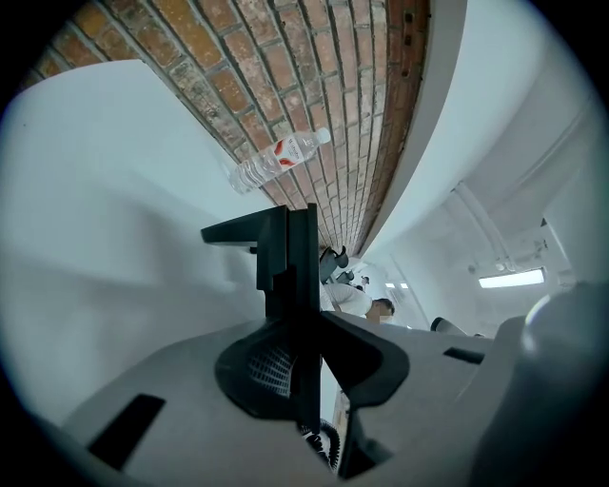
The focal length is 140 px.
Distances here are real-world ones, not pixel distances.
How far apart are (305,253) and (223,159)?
338mm

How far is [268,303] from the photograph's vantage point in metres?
0.108

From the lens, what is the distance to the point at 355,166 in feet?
1.978

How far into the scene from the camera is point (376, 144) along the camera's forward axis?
51.5 centimetres

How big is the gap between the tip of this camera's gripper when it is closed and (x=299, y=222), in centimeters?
7.1

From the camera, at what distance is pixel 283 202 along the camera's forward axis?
2.024ft

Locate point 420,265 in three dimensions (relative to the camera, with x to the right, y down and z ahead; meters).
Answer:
(2.500, 0.500, 2.665)

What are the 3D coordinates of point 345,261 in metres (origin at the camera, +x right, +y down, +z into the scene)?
(0.439, 0.198, 1.548)

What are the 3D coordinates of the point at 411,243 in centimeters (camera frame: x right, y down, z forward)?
(238.1, -0.2, 283.6)

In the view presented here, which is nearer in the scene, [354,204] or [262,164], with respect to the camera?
[262,164]

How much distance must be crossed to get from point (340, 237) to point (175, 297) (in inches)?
56.38

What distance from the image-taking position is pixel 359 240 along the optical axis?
6.448 ft

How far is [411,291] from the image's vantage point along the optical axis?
8.712ft

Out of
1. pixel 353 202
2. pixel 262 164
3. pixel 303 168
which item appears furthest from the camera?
pixel 353 202

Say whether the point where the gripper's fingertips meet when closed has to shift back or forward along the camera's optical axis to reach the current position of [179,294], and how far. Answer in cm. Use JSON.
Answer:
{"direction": "back", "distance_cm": 2.0}

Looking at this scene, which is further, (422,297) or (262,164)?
(422,297)

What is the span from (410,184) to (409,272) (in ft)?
9.301

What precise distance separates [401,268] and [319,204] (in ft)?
9.854

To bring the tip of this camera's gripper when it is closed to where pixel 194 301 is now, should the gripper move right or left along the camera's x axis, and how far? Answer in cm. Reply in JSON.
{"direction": "left", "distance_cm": 10.3}

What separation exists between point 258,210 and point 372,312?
1215 millimetres

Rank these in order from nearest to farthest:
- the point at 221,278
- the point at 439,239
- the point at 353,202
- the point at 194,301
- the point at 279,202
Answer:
the point at 194,301, the point at 221,278, the point at 279,202, the point at 353,202, the point at 439,239

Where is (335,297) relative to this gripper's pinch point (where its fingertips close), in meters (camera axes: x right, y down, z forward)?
(0.243, 0.409, 1.062)

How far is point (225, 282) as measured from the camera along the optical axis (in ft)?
0.482

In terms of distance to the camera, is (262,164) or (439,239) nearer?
(262,164)

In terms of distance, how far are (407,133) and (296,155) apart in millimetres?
623

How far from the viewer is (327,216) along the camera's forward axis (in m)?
0.923

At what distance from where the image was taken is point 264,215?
113mm
